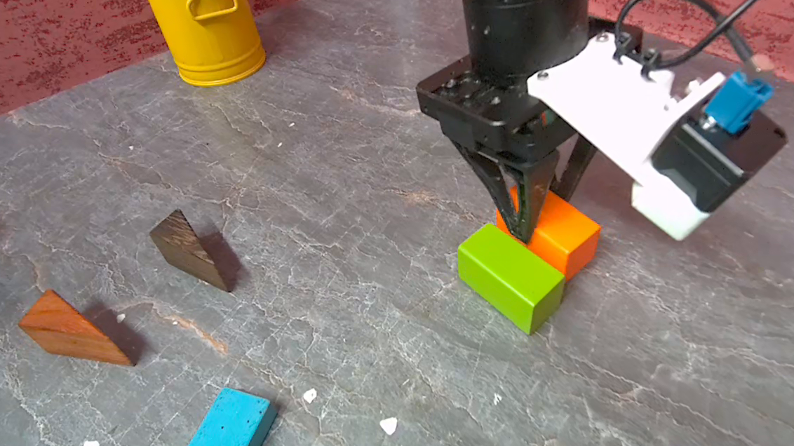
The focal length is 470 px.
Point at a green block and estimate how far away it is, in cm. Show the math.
Pixel: (502, 269)
Edges: (488, 301), (530, 250)
Size in the image = √((530 - 488)² + (301 - 250)²) = 66 px
Real size ≈ 3.8 cm
Distance = focal length × real size / size in the image = 470 × 3.8 / 66 = 27.1 cm
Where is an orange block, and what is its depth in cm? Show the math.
Pixel: (563, 242)
Edges: (544, 261), (580, 211)
Size in the image = √((580 - 544)² + (261 - 211)²) = 62 px
Real size ≈ 3.6 cm
Distance = focal length × real size / size in the image = 470 × 3.6 / 62 = 27.3 cm
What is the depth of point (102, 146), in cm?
43.1
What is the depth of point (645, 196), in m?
0.20
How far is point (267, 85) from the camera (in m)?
0.49
